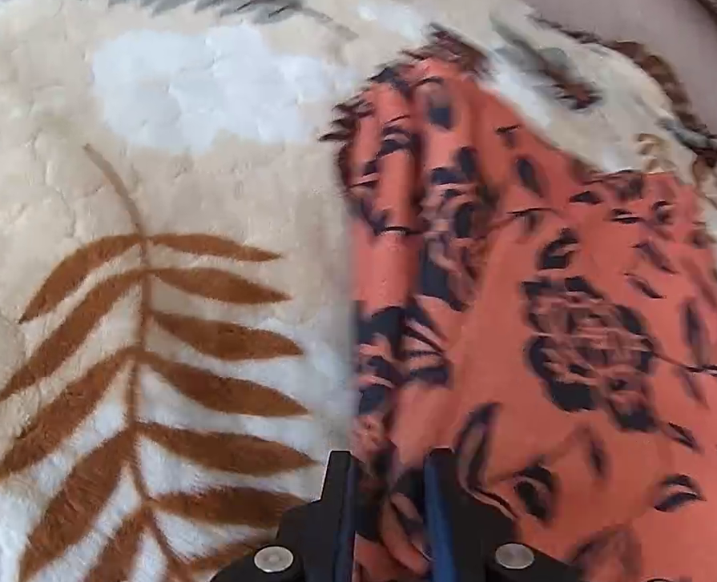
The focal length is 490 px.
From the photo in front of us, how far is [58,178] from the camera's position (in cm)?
14.0

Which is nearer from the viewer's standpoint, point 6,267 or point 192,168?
point 6,267

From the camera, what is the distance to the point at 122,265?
0.456 feet

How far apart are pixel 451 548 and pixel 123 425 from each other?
91 millimetres

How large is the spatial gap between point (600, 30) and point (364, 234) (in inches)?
21.41

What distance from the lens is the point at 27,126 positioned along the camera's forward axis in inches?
5.62

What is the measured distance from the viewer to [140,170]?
0.159 meters

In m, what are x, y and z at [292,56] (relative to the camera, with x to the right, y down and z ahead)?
(-0.034, -0.119, 0.227)

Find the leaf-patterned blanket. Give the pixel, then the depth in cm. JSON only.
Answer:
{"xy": [63, 188], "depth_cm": 14.0}

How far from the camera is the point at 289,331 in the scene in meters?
0.162

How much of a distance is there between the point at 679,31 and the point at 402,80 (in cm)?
54.0

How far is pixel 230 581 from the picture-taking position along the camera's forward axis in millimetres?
66

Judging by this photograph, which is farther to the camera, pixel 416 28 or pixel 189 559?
pixel 416 28

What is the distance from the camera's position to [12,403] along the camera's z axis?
0.107 m

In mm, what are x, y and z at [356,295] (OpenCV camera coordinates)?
(-1, 1, 168)

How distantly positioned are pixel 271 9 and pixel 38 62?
13.0cm

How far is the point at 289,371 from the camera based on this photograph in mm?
154

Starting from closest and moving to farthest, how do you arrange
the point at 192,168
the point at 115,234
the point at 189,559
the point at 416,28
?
the point at 189,559 → the point at 115,234 → the point at 192,168 → the point at 416,28

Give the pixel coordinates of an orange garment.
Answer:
[586,308]
